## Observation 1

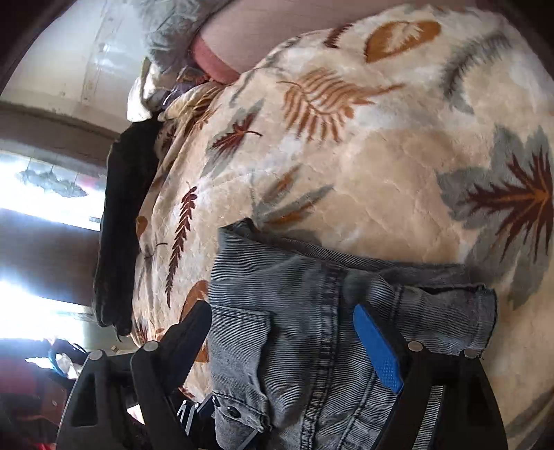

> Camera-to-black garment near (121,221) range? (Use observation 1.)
0.481m
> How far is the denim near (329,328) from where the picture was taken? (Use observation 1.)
0.119m
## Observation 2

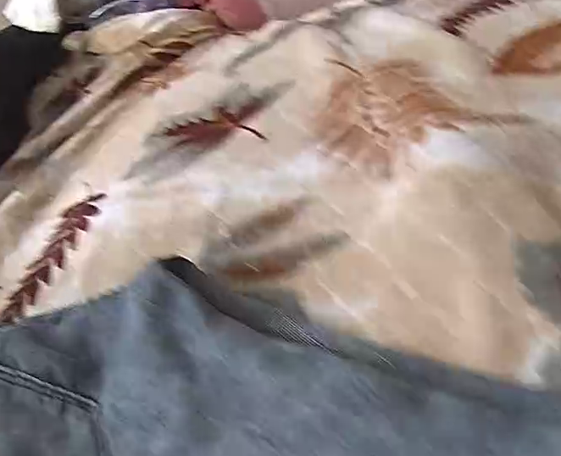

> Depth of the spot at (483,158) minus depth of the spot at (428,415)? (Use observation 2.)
0.075m
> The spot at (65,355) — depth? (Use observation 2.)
0.297m
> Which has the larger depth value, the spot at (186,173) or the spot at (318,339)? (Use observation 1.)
the spot at (186,173)
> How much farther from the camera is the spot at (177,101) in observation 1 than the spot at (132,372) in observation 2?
0.215m
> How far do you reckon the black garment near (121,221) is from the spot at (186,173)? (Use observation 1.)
0.282m
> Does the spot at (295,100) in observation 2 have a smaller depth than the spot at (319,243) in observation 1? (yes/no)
no
